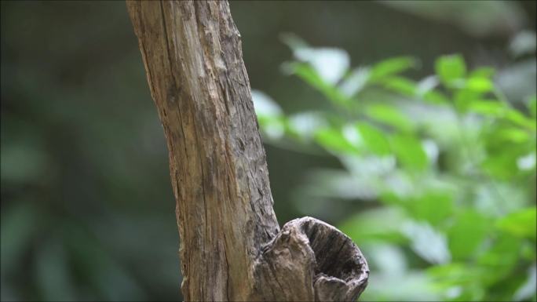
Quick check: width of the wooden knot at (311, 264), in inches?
Close to 3 in.
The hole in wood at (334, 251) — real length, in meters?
Somewhere around 0.05 m.
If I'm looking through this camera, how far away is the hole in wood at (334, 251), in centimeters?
Approximately 67 cm.
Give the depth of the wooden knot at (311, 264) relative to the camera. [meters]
Estimated at 0.64 m.
